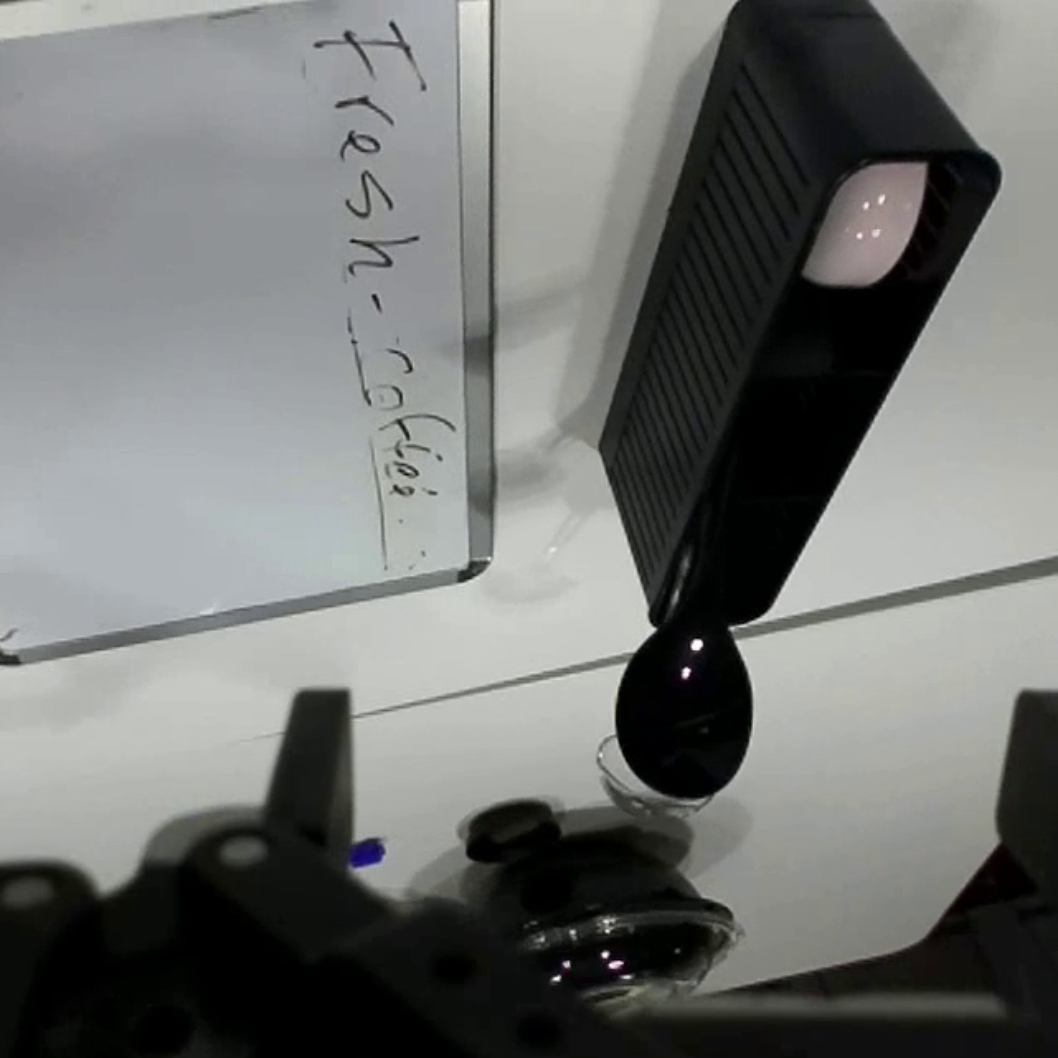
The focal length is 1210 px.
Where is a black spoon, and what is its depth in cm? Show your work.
Location: (684, 710)
Edges: (684, 609), (684, 799)
Size in the image = 799 - 609 = 190 px
Real size ≈ 7.5 cm
Depth = focal length * real size / size in the image = 1210 * 7.5 / 190 = 47.8 cm
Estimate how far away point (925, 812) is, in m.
1.131
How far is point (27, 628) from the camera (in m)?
0.627
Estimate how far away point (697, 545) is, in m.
0.499
